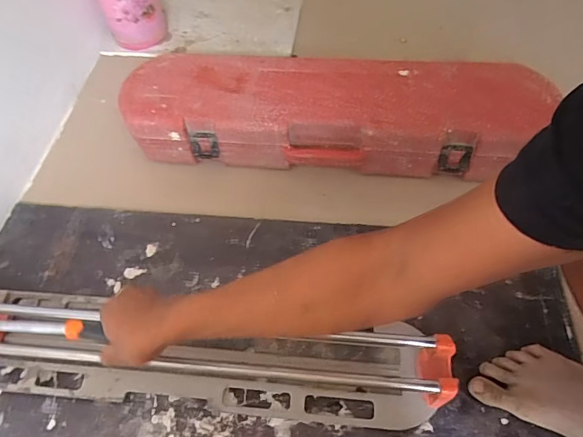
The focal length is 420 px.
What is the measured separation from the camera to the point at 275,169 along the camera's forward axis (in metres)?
0.817

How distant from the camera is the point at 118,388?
0.596 metres

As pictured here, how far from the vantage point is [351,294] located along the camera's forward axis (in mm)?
398

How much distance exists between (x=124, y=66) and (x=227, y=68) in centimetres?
40.7

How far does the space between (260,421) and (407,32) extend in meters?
1.483

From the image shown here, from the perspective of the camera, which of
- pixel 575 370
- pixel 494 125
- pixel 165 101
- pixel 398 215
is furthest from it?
pixel 398 215

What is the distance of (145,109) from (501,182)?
2.062 ft

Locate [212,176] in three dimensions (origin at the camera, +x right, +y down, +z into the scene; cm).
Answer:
(-16.0, -8.6, 84.0)

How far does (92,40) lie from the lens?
100.2 centimetres

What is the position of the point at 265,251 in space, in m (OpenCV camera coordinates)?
(-0.046, 0.058, 0.730)

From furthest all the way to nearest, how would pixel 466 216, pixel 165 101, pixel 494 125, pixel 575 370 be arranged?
1. pixel 165 101
2. pixel 494 125
3. pixel 575 370
4. pixel 466 216

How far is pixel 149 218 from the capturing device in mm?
767

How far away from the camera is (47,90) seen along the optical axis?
1010 millimetres

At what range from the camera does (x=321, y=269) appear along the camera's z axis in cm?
39.6

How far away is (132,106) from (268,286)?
524 mm

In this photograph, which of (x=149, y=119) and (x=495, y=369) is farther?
(x=149, y=119)

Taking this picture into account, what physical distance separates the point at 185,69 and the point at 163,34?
13.23 inches

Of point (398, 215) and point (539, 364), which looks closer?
point (539, 364)

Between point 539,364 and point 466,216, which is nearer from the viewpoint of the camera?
point 466,216

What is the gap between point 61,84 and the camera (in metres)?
1.025

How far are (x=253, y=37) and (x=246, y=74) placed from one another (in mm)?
315

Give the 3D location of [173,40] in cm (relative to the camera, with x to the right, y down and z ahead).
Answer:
(-30.1, -45.7, 106.7)

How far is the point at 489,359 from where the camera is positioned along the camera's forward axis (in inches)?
24.07
